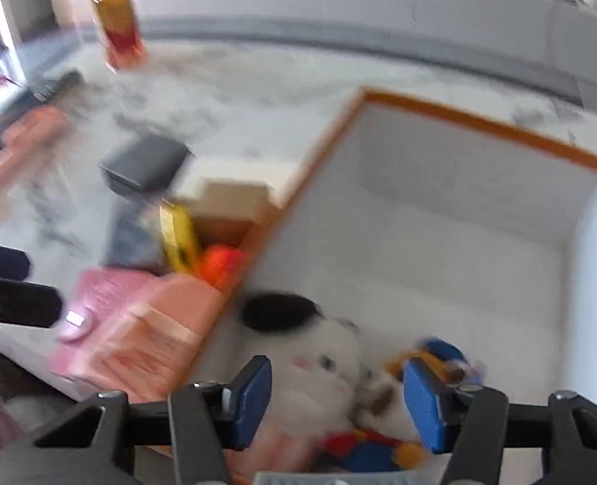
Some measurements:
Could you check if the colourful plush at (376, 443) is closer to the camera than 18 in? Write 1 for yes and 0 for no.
1
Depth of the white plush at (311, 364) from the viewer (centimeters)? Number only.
22.8
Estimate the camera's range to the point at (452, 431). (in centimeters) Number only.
8.1
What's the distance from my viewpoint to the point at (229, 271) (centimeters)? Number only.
32.0
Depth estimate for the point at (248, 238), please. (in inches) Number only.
13.6
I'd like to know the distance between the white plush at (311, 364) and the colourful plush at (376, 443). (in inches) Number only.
2.4
